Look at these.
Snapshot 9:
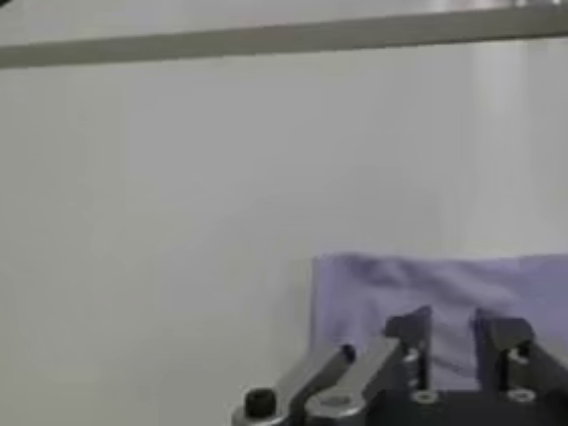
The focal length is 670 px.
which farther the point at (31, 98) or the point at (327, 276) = The point at (31, 98)
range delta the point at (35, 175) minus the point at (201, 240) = 68 millimetres
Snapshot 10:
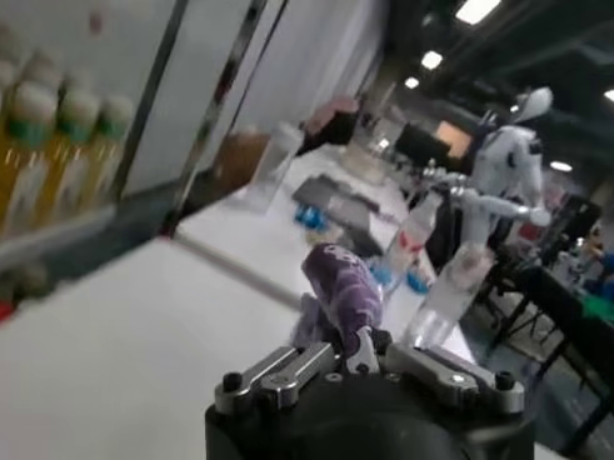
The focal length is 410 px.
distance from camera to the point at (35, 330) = 369 millimetres
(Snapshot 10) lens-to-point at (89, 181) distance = 618 millimetres
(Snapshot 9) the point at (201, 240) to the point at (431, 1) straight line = 285 millimetres
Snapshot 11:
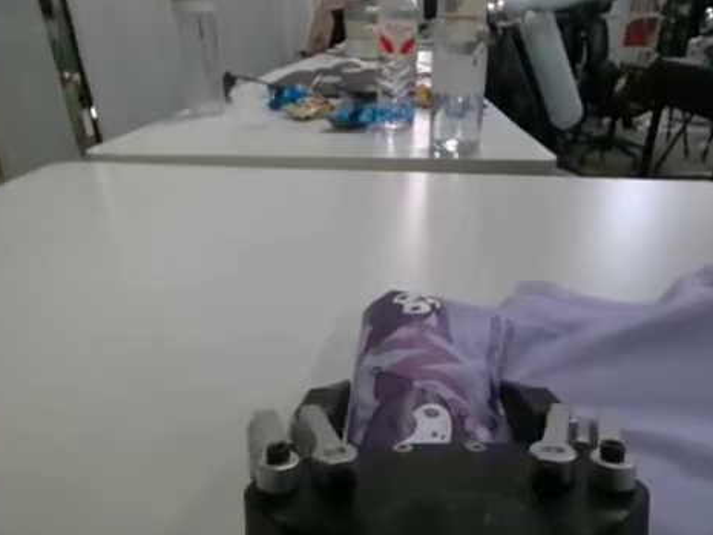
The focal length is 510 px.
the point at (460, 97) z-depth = 607 millimetres
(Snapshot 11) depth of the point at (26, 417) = 244 millimetres
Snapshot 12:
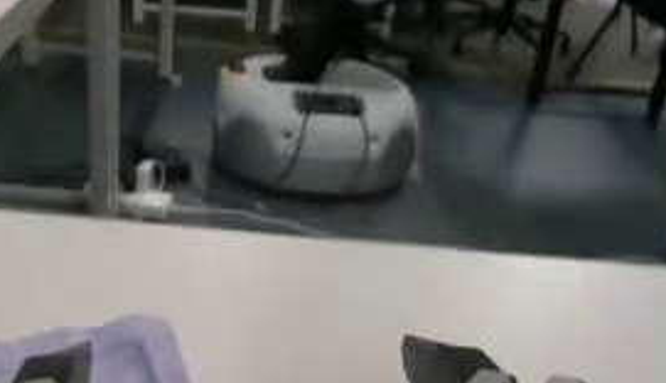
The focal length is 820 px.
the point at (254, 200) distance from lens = 2151 millimetres
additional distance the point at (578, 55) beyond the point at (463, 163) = 955 millimetres
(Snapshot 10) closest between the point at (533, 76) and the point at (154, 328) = The point at (154, 328)
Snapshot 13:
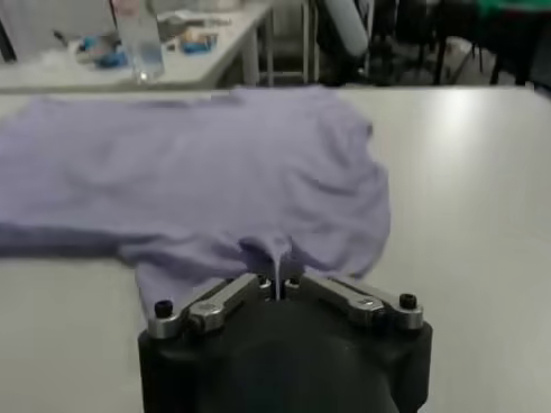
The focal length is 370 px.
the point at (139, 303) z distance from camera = 258 millimetres
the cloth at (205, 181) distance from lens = 389 millimetres
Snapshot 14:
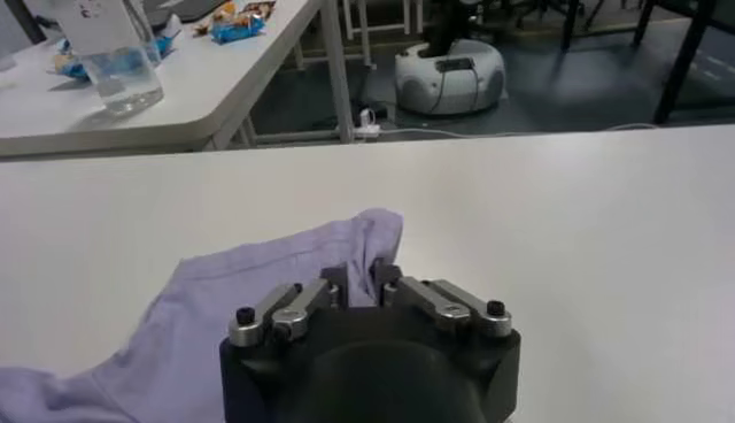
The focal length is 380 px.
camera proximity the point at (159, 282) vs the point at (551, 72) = The point at (159, 282)
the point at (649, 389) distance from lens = 165 millimetres
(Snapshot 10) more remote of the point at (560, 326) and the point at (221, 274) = The point at (560, 326)
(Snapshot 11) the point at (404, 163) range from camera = 588 millimetres
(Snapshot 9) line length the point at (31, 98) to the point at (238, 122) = 145 millimetres
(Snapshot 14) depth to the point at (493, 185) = 280 millimetres
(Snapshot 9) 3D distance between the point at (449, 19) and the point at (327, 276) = 274 millimetres
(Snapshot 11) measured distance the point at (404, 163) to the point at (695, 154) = 3211 millimetres
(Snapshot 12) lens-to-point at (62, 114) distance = 2497 millimetres
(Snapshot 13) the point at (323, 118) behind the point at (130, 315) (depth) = 275 millimetres
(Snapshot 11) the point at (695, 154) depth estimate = 2984 millimetres
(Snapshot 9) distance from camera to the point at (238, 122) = 372 millimetres
